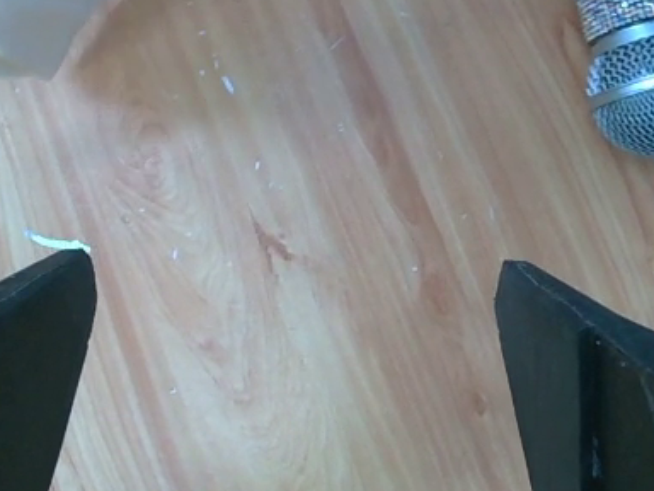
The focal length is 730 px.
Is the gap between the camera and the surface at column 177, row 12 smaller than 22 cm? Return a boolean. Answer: false
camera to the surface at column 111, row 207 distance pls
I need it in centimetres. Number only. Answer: 33.1
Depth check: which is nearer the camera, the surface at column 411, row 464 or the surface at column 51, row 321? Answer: surface at column 51, row 321
